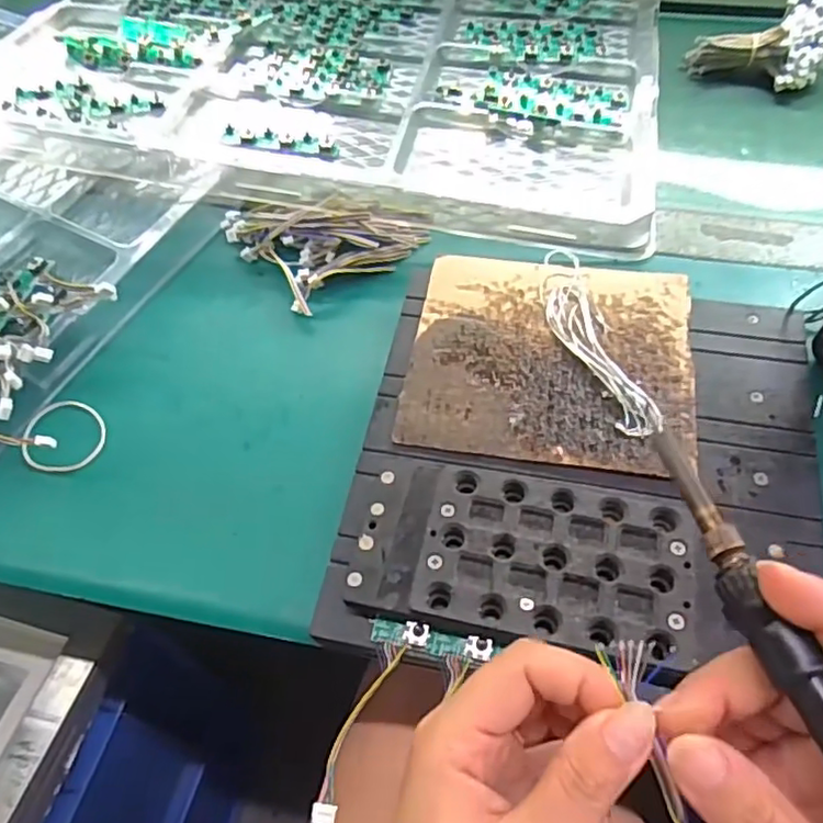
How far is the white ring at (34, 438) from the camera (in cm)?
43.1
